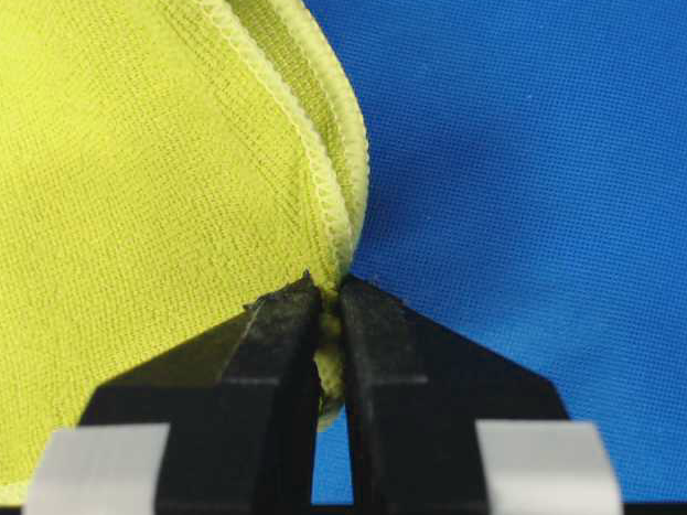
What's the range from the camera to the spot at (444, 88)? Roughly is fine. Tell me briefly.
Maybe 22 cm.
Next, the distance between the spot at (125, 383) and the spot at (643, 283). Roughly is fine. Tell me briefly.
Around 17 cm, point to point.
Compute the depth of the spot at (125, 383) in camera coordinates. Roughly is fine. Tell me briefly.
About 9 cm from the camera.
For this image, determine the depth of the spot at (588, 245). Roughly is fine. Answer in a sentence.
The depth is 22 cm.
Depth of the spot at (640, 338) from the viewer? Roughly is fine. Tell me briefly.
Looks like 22 cm.
